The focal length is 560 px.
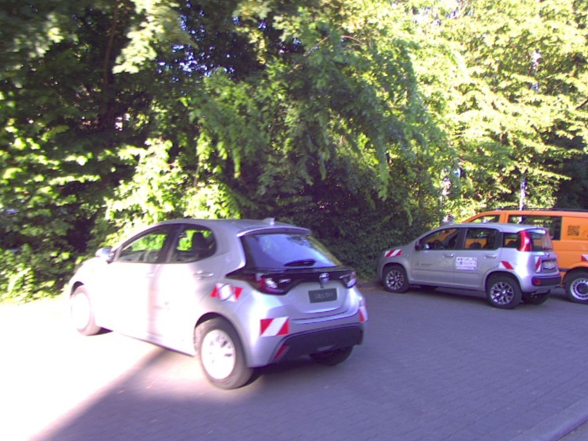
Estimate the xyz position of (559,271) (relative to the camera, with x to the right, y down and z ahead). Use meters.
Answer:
(4.86, 0.93, 11.51)

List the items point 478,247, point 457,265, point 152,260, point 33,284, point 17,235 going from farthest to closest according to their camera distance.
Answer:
1. point 457,265
2. point 478,247
3. point 17,235
4. point 33,284
5. point 152,260

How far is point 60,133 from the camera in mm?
8473

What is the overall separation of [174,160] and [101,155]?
1.69 metres

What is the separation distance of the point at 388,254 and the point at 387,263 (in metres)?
0.22

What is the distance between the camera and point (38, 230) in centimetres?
825

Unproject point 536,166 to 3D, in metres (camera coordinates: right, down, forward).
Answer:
(8.05, -1.75, 20.86)

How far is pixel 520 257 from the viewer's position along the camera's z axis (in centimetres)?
1139

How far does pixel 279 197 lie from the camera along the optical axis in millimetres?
11703

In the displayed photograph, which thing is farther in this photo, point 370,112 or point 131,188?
point 131,188

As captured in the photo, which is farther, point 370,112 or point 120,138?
point 120,138

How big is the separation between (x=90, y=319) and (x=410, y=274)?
802cm

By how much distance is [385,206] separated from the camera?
15.0 meters

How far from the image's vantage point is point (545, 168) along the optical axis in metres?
23.6

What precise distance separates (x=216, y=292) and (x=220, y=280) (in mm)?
104

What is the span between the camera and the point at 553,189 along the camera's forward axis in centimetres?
2401

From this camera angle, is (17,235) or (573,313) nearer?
(17,235)

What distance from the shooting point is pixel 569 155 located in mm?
23781

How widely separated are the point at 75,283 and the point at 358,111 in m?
4.69

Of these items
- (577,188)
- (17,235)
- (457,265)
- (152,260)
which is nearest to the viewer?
(152,260)

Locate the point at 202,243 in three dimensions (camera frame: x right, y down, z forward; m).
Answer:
(-0.97, 0.23, 5.76)

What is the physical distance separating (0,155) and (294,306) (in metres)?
5.18

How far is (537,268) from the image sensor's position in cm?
1128
